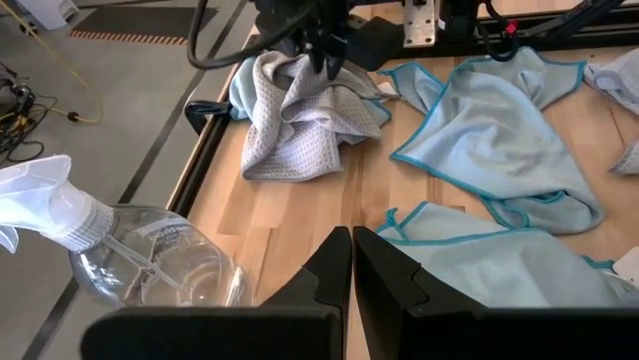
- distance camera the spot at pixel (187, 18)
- 108.0 in
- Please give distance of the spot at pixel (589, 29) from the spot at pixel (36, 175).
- 26.3 in
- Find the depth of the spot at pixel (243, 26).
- 98.5 in
